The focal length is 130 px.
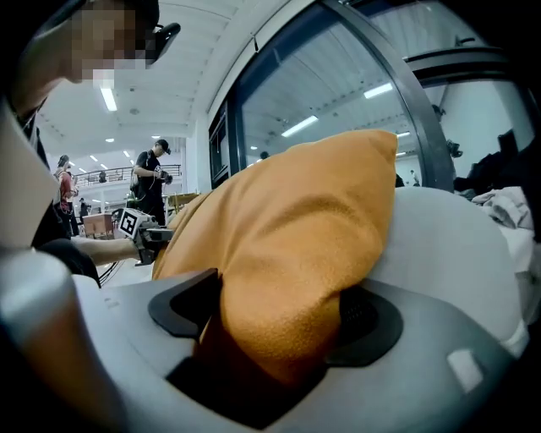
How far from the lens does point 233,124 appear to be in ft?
4.84

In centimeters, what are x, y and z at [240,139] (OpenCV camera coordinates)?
(-38.5, -97.2, 151.6)

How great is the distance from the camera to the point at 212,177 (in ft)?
7.11

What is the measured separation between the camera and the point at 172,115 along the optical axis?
2.09 meters

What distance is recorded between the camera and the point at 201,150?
204.3 cm

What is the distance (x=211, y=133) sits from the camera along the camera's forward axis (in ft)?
6.90

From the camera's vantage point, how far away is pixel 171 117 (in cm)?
215.1

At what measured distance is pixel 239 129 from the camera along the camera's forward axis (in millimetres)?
1505

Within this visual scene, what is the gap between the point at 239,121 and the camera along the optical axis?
59.16 inches

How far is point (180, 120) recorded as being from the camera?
7.721ft

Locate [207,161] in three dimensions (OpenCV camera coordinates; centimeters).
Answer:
(-114.4, -96.0, 211.7)
